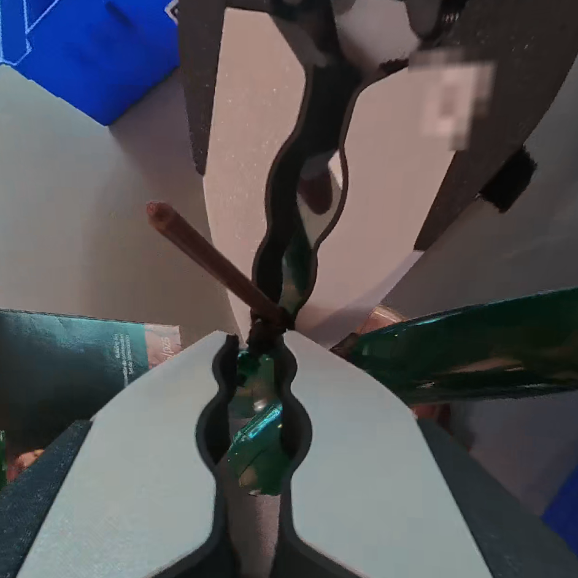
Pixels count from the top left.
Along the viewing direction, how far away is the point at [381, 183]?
About 12.9 centimetres

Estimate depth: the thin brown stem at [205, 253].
About 11.1 centimetres

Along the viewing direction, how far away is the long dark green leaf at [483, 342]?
About 15.2 centimetres

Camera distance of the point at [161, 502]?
About 7.2 centimetres

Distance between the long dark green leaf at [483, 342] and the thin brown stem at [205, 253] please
About 9.0 centimetres

